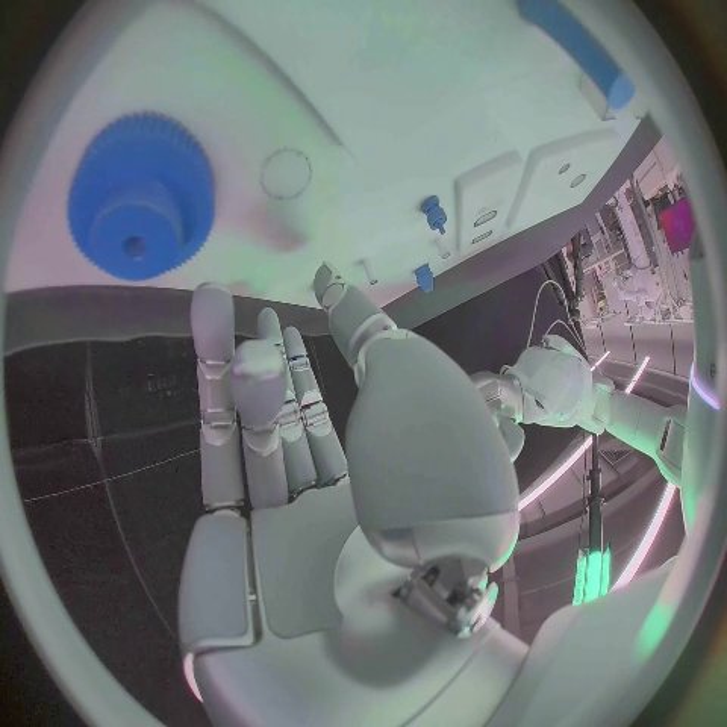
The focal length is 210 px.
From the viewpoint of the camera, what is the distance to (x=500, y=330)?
0.622m

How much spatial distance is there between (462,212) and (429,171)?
0.055 meters

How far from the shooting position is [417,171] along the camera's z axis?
0.310 ft

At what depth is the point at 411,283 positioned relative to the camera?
0.277 metres

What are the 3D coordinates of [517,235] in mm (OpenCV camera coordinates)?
(229, -146, 217)

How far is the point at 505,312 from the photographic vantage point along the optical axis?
59.6 cm

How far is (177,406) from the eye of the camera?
0.451 metres

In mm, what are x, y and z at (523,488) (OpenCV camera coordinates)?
(1059, 640, 950)

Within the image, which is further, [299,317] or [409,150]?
[299,317]

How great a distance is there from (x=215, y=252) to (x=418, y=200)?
0.427 feet

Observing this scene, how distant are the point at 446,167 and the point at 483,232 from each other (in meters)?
0.111

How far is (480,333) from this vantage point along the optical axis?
0.655 m

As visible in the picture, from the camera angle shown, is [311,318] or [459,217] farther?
[311,318]

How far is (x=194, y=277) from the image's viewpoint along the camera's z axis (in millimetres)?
98

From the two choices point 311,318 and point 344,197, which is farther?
point 311,318

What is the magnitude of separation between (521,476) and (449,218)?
4.573 ft

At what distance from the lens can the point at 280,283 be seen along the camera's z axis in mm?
153

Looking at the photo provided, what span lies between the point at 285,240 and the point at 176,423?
2.013 ft

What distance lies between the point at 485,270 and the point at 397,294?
8.39 inches

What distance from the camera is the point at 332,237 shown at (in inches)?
4.98

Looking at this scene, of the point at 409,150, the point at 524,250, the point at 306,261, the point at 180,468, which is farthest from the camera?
the point at 180,468

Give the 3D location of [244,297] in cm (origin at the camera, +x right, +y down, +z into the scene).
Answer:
(-9.0, -4.2, 14.7)

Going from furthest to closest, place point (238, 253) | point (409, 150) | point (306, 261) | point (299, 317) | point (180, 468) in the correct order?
1. point (180, 468)
2. point (299, 317)
3. point (306, 261)
4. point (238, 253)
5. point (409, 150)
